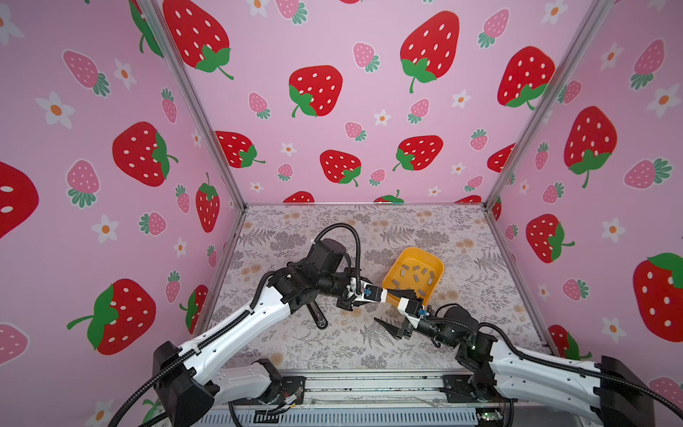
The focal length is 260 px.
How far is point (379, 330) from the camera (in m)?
0.871
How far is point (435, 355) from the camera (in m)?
0.821
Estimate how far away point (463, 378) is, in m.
0.770
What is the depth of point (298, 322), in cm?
88.6
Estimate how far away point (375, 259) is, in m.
1.050
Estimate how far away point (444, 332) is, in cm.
60.2
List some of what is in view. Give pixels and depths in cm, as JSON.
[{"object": "aluminium front rail", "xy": [417, 397], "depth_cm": 74.7}]
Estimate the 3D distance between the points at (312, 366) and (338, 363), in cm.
8.0
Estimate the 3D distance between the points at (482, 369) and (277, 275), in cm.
51.4
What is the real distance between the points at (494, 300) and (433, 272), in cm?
22.9
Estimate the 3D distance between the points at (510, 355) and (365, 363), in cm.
41.7
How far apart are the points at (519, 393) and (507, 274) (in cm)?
51.0
